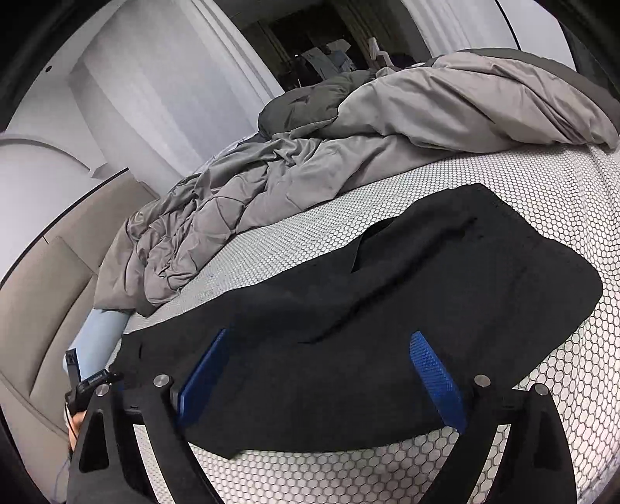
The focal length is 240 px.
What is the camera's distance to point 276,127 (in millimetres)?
620

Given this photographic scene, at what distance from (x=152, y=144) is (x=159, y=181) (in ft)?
1.166

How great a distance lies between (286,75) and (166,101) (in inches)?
61.01

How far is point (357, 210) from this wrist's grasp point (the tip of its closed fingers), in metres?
0.346

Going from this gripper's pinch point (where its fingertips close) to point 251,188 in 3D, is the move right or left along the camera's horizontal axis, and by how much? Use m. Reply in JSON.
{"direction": "left", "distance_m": 0.188}

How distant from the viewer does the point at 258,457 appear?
17.7 cm

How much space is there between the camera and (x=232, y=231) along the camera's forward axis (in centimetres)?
68.7

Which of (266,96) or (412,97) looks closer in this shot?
(412,97)

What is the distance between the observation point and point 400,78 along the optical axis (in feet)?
1.126

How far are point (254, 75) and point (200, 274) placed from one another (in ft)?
4.472

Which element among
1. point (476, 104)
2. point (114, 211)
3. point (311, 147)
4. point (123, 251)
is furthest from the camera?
point (114, 211)

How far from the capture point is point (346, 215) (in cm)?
44.6

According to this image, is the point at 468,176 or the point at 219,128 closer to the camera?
the point at 468,176

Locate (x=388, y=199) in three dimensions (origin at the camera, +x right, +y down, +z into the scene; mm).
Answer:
(129, -112, 406)

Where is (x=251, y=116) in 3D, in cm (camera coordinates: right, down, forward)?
(-45.8, -101.4, 140.1)

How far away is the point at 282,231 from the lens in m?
0.547

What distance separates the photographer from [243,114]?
4.599 feet

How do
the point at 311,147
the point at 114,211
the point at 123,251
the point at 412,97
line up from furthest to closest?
the point at 114,211 → the point at 123,251 → the point at 311,147 → the point at 412,97

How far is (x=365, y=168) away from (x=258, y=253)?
0.301 meters

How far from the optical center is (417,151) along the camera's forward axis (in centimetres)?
40.9

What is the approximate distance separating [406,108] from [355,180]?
0.627ft

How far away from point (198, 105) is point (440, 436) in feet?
6.517

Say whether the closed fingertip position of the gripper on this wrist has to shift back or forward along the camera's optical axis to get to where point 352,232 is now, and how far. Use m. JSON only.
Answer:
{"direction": "forward", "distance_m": 0.265}

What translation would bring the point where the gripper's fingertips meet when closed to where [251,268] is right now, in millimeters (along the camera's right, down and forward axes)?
(-141, -22, 366)

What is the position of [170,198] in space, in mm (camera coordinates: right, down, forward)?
(-602, -262, 825)

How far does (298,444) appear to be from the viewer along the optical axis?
16.9 cm

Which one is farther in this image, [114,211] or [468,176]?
[114,211]
